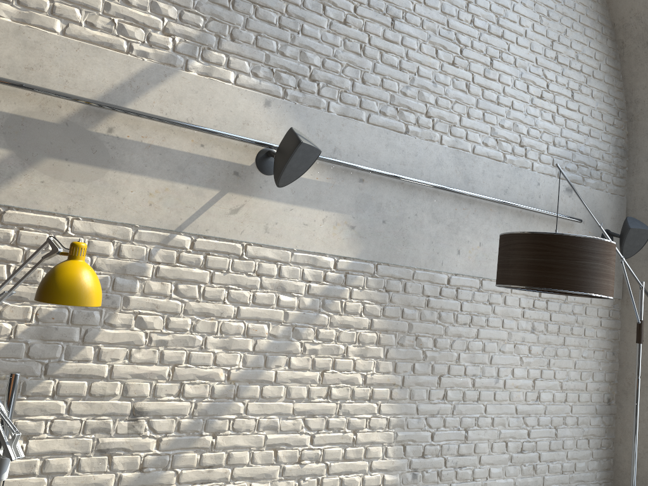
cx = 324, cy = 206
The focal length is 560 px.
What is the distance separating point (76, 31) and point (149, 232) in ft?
3.15

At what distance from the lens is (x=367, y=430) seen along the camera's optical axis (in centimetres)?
312

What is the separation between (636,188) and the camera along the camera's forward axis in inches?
170

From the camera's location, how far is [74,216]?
246cm

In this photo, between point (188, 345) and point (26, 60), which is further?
point (188, 345)

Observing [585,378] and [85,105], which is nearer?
[85,105]

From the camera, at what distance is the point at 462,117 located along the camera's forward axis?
3.60 m

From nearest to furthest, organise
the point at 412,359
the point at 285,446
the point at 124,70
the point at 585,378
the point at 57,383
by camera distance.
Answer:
the point at 57,383 < the point at 124,70 < the point at 285,446 < the point at 412,359 < the point at 585,378

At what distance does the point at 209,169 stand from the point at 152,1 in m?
0.84

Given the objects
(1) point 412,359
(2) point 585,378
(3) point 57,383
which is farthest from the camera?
(2) point 585,378

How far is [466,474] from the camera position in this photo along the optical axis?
3.43 meters

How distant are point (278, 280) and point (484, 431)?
5.68 feet

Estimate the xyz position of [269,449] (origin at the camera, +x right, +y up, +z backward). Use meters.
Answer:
(-0.28, -1.23, -2.84)

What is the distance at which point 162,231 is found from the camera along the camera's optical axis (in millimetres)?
2644

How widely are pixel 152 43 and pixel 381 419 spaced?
7.66 ft

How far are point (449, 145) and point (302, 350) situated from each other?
61.9 inches

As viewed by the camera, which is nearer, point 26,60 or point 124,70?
point 26,60

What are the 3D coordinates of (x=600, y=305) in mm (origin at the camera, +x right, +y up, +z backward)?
(2055, -738, -4156)

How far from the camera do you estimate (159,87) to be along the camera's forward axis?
267cm

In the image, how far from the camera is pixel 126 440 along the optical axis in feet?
8.22

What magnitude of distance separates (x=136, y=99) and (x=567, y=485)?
12.3 feet

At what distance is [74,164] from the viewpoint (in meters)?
2.47

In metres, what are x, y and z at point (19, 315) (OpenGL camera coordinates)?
(-1.27, -0.45, -2.34)
